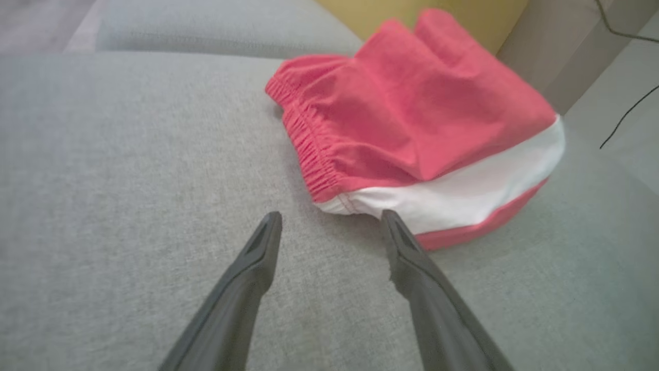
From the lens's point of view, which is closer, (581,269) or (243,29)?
(581,269)

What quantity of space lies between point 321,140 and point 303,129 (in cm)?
1.6

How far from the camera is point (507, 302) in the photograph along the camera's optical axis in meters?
0.147

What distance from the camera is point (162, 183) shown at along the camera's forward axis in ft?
0.456

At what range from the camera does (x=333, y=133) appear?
0.141 metres

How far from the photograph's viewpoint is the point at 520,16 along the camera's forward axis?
585 mm

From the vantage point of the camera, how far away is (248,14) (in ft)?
1.619

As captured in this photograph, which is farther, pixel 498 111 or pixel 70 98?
pixel 70 98

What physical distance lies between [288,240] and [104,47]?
492 mm

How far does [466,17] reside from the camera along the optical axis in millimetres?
535

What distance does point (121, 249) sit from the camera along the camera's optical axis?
0.110 meters

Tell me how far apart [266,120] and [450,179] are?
141 millimetres

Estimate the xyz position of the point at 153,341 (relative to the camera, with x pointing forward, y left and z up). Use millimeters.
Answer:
(92, 65, -62)

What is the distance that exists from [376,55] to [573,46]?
63.9 cm

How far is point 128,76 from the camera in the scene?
0.210m

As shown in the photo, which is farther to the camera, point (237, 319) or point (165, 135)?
point (165, 135)

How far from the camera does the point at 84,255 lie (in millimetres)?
104

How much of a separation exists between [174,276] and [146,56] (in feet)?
0.791

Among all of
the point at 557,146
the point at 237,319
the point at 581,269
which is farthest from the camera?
the point at 581,269

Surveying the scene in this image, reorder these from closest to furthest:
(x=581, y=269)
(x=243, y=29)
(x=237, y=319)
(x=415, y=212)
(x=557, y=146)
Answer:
(x=237, y=319) < (x=415, y=212) < (x=557, y=146) < (x=581, y=269) < (x=243, y=29)

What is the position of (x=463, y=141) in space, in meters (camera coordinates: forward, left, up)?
(0.142, -0.076, 0.020)

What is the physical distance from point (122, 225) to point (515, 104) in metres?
0.211

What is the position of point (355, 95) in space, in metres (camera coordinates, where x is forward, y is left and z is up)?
(0.143, -0.015, 0.047)
